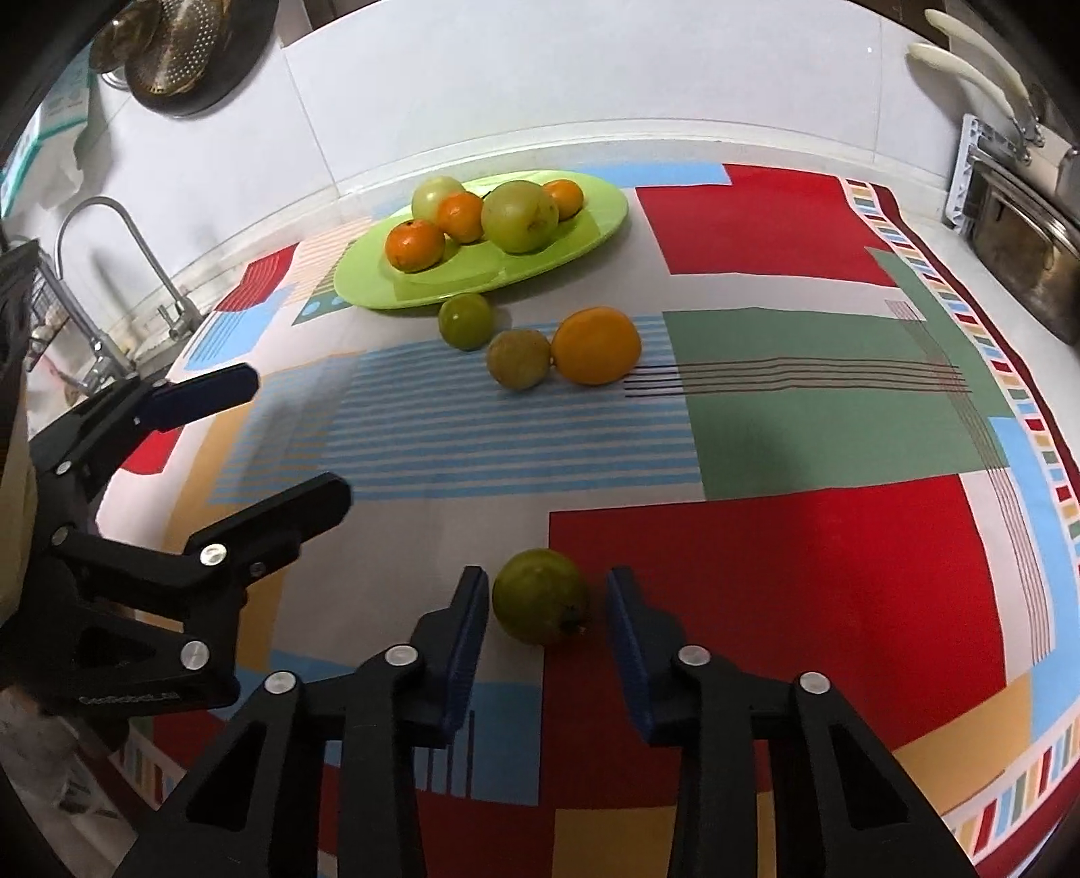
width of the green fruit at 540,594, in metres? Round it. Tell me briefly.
Somewhere near 0.03 meters.

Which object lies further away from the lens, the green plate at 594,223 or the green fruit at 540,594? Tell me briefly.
The green plate sits farther back.

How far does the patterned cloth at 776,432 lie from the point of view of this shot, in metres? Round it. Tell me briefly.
0.15 meters from the camera.

